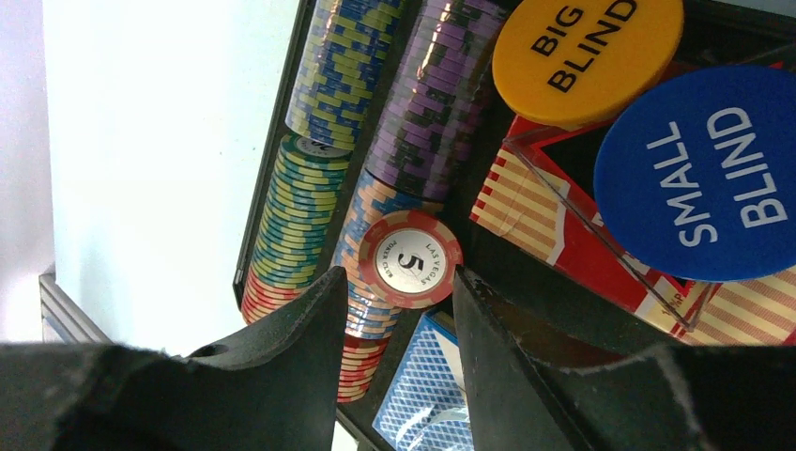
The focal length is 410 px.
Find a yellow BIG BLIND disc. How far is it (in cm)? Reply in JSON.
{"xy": [587, 56], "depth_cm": 10.6}
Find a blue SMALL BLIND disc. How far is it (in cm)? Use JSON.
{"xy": [699, 169], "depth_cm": 9.1}
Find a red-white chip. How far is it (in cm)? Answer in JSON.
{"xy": [410, 260], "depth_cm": 14.4}
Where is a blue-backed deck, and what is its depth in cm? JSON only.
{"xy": [422, 395], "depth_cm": 16.0}
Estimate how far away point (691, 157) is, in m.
0.092
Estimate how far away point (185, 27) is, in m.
0.328
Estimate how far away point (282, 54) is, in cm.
26.9
